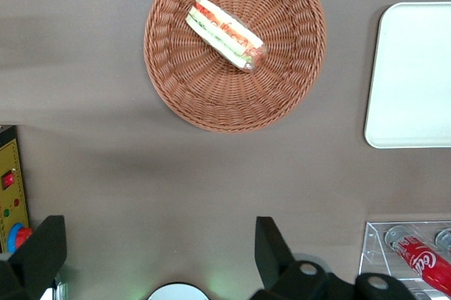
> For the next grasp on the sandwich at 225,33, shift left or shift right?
right
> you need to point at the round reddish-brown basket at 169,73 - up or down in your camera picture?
up
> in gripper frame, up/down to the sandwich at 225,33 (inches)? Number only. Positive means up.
+4.8
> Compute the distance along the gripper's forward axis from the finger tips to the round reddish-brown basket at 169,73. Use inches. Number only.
16.3
